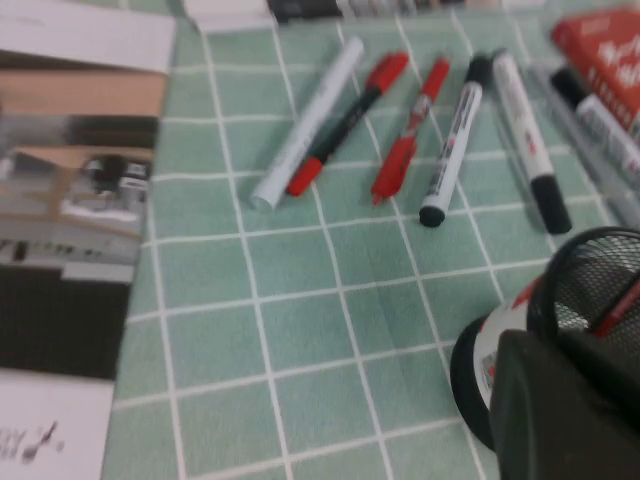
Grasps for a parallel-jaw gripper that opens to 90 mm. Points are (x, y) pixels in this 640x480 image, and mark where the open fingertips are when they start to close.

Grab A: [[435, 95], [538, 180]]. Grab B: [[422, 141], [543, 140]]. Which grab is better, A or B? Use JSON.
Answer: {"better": "B", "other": "finger_hits_object"}

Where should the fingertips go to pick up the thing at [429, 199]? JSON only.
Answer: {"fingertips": [[424, 135], [544, 138]]}

